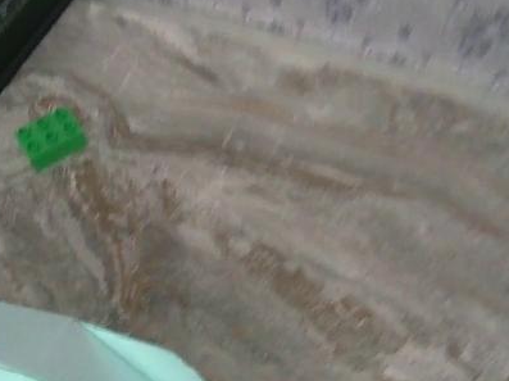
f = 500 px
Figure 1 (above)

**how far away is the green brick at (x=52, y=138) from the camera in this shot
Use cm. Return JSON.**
{"value_cm": 39.2}

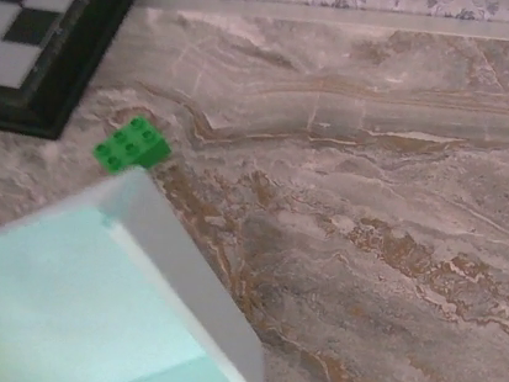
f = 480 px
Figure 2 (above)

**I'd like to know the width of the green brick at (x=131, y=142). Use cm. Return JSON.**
{"value_cm": 4.8}

